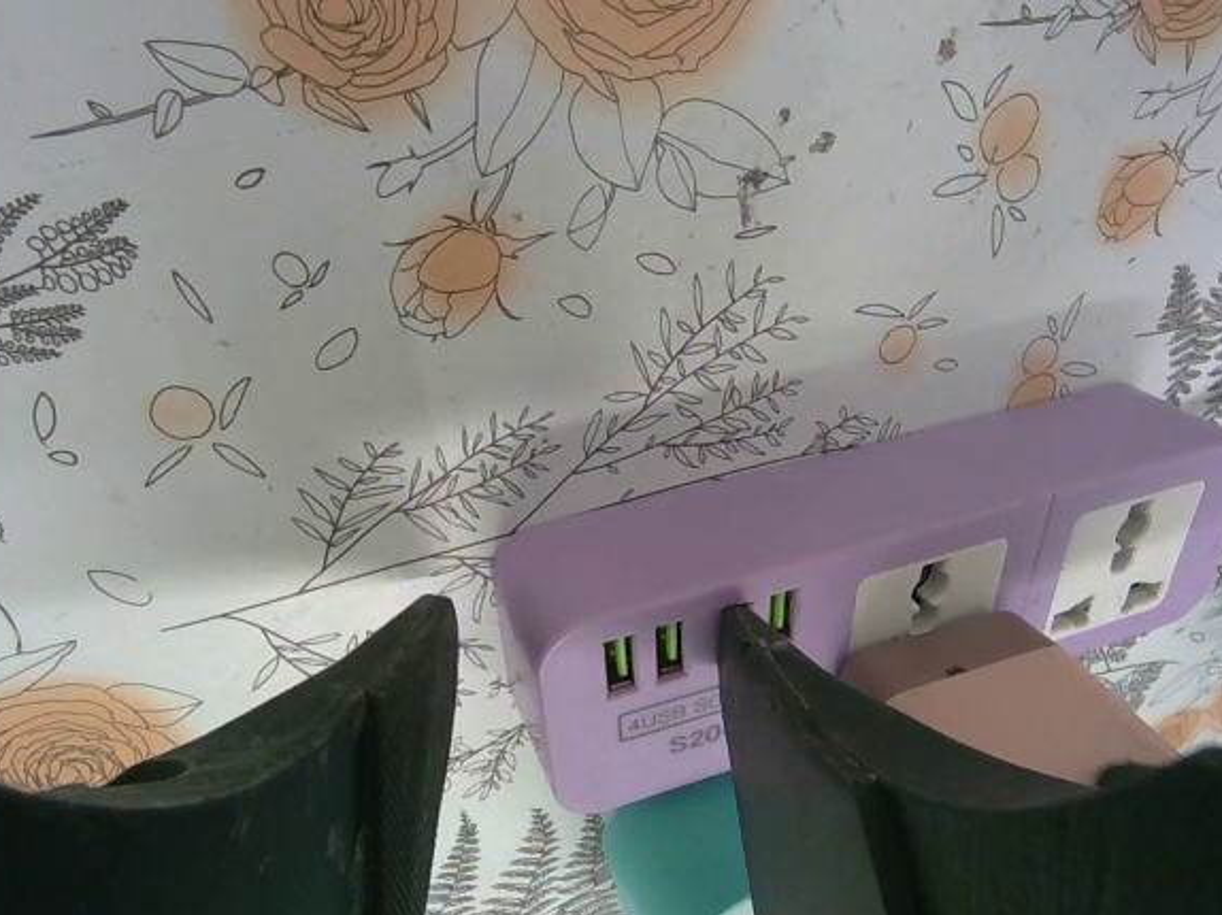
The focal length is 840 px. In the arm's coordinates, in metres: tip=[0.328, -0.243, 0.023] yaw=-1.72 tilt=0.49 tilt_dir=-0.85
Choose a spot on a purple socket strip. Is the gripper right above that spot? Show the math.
Purple socket strip: at (1093, 456)
Spot straight below the gripper: (582, 617)
Error right in the image ≈ 0.103 m
Error up in the image ≈ 0.019 m
Image right, in the arm's axes = (cos(yaw), sin(yaw)) = (cos(-1.72), sin(-1.72)) = (-0.149, -0.989)
Image up, in the arm's axes = (-sin(yaw), cos(yaw)) = (0.989, -0.149)
Move = error right * image right + error up * image up = 0.103 * (-0.149, -0.989) + 0.019 * (0.989, -0.149) = (0.003, -0.105) m
New position = tip + move = (0.328, -0.243) + (0.003, -0.105) = (0.331, -0.348) m
Length of the move = sqrt(0.003^2 + (-0.105)^2) = 0.105 m
Lined up (within 0.02 m)? 0.105 >= 0.02, so no
